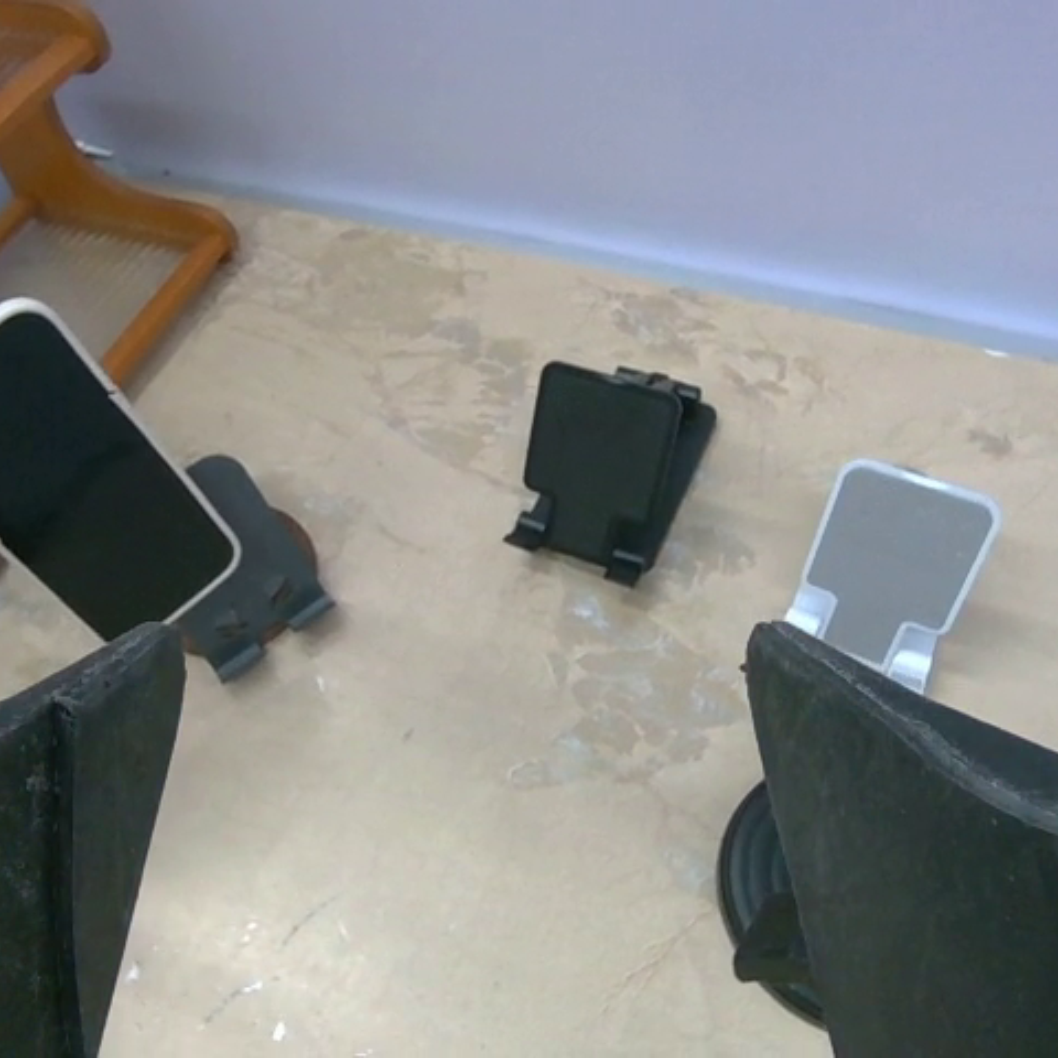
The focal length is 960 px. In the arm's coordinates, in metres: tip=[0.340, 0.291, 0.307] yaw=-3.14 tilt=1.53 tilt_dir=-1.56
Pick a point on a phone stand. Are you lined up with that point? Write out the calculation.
Phone stand: at (272, 600)
Going straight down, the gripper lands at: (565, 1010)
Gap right in the image ≈ -0.136 m
Gap up in the image ≈ 0.187 m
Image right, in the arm's axes = (cos(yaw), sin(yaw)) = (cos(-3.14), sin(-3.14)) = (-1.000, -0.002)
Image up, in the arm's axes = (-sin(yaw), cos(yaw)) = (0.002, -1.000)
Move = gap right × image right + gap up × image up = -0.136 × (-1.000, -0.002) + 0.187 × (0.002, -1.000) = (0.136, -0.187) m
Target = tip + move = (0.340, 0.291) + (0.136, -0.187) = (0.476, 0.104) m
Distance to move = √(0.136² + (-0.187)²) = 0.231 m
Lined up (within 0.02 m)? 0.231 ≥ 0.02, so no
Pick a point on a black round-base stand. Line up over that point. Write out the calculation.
Black round-base stand: at (750, 860)
Going straight down, the gripper lands at: (565, 1010)
Gap right in the image ≈ 0.080 m
Gap up in the image ≈ 0.051 m
Image right, in the arm's axes = (cos(yaw), sin(yaw)) = (cos(-3.14), sin(-3.14)) = (-1.000, -0.002)
Image up, in the arm's axes = (-sin(yaw), cos(yaw)) = (0.002, -1.000)
Move = gap right × image right + gap up × image up = 0.080 × (-1.000, -0.002) + 0.051 × (0.002, -1.000) = (-0.080, -0.051) m
Target = tip + move = (0.340, 0.291) + (-0.080, -0.051) = (0.260, 0.240) m
Distance to move = √((-0.080)² + (-0.051)²) = 0.095 m
Lined up already (within 0.02 m)? 0.095 ≥ 0.02, so no
